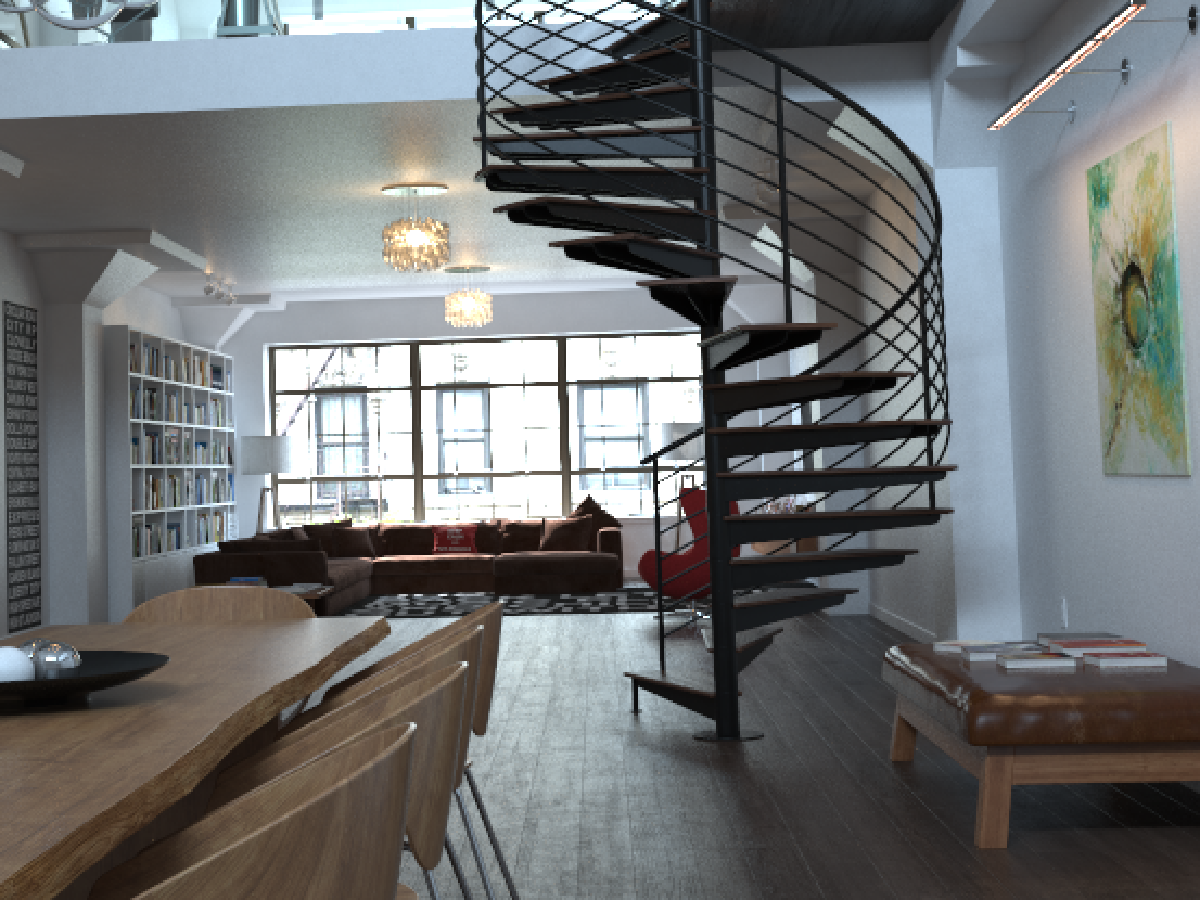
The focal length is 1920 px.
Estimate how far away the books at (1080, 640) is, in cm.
697.7
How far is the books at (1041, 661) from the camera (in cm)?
637.5
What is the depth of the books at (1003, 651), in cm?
664.2
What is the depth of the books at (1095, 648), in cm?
666.0
